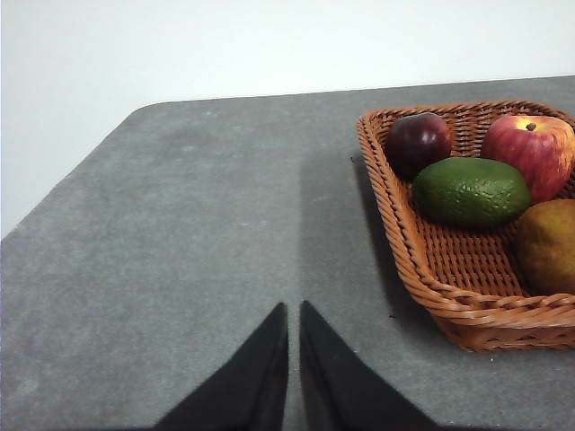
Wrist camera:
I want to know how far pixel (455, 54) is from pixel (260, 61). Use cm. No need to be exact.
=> 32 cm
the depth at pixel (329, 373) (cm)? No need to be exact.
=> 8 cm
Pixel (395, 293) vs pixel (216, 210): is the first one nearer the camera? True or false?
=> True
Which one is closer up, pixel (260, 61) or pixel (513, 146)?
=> Pixel (513, 146)
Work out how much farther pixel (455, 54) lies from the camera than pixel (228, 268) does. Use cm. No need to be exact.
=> 36 cm
